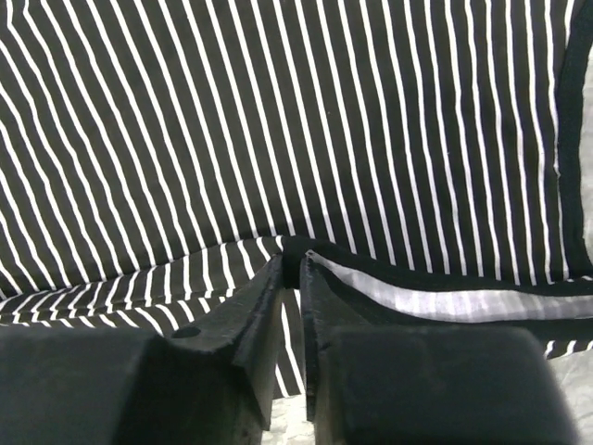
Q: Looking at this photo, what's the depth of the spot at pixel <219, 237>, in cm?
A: Approximately 19 cm.
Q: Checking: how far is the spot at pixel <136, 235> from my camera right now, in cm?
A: Approximately 19 cm.
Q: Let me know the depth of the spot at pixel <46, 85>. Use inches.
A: Approximately 7 in.
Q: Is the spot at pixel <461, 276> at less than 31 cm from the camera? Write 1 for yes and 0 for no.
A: 1
